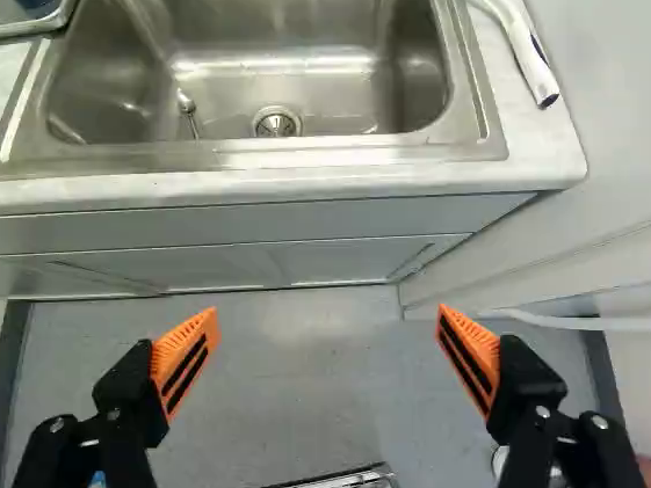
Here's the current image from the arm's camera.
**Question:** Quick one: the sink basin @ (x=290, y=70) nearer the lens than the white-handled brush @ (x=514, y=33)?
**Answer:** nope

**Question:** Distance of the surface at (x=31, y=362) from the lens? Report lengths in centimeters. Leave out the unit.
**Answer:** 104.6

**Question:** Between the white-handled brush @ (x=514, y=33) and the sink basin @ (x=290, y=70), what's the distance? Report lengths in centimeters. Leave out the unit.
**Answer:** 44.5

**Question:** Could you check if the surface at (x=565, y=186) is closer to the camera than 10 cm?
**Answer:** nope

